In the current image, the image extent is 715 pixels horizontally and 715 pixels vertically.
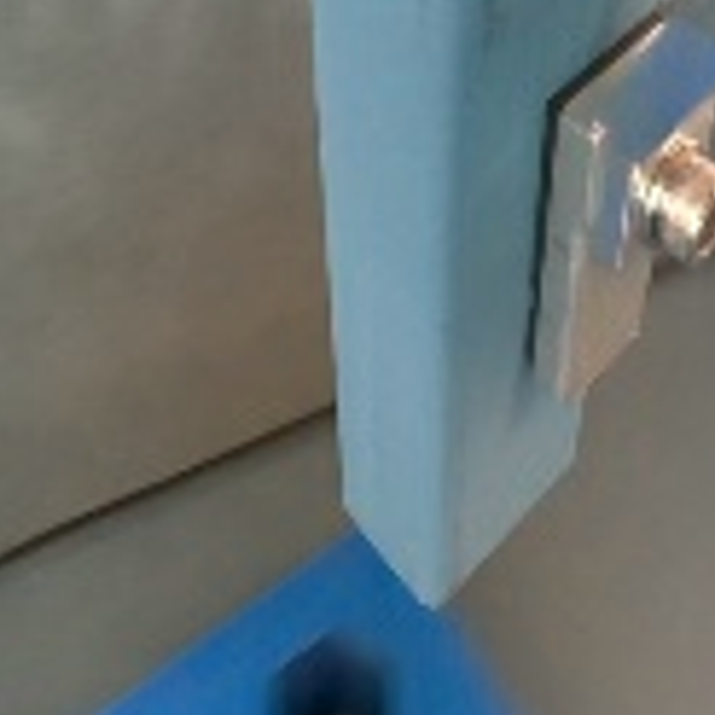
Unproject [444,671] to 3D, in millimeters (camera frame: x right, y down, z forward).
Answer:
(30, 79, 301)

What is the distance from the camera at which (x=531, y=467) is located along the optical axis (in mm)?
158

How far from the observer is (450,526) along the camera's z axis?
0.148 m

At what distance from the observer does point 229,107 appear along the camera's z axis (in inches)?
15.43

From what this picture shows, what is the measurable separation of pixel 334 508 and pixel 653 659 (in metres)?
0.143

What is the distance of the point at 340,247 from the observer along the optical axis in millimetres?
135

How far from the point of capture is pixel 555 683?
351 millimetres

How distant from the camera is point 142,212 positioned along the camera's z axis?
38.5 cm

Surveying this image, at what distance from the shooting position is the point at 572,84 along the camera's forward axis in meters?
0.114

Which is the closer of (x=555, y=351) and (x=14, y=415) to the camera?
(x=555, y=351)

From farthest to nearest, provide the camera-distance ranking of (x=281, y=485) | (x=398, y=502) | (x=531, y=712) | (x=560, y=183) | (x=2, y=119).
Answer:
1. (x=281, y=485)
2. (x=2, y=119)
3. (x=531, y=712)
4. (x=398, y=502)
5. (x=560, y=183)

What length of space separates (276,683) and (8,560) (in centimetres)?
14.4

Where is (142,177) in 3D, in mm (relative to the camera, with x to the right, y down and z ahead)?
(-86, -54, 384)

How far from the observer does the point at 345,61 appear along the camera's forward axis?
0.116m

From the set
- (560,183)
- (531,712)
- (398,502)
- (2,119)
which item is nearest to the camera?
(560,183)

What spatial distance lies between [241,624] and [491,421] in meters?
0.190

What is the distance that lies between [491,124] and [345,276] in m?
0.035

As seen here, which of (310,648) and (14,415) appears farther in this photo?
(14,415)

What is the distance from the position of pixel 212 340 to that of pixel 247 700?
0.136 meters

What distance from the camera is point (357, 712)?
0.331 m

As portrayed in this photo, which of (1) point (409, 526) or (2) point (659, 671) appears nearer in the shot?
(1) point (409, 526)

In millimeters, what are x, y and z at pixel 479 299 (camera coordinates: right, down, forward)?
(17, -6, 124)

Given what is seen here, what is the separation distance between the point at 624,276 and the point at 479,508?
0.039 metres
